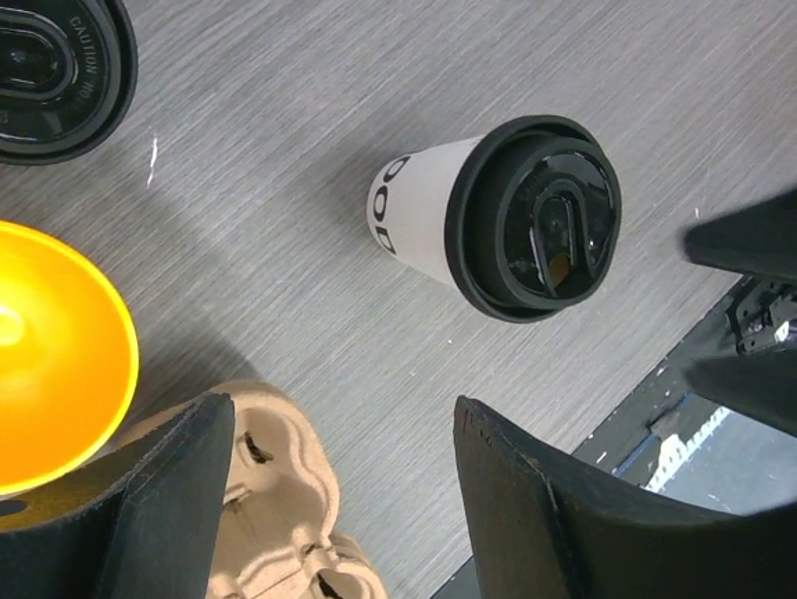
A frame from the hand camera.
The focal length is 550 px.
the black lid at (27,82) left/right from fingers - left 12 cm
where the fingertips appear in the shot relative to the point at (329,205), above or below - below
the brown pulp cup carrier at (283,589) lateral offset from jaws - left 3 cm
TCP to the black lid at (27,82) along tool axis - 12 cm
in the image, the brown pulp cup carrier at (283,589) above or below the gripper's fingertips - below
